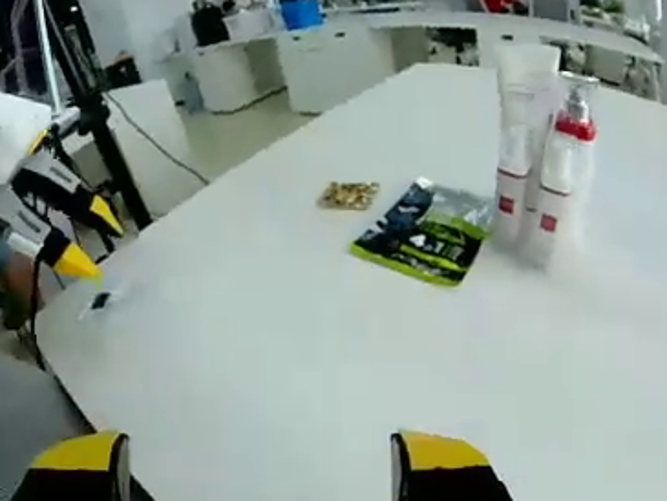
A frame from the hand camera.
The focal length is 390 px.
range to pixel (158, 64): 369.5cm
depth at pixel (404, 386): 25.6cm
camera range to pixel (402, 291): 33.0cm
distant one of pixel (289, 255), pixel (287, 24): pixel (287, 24)
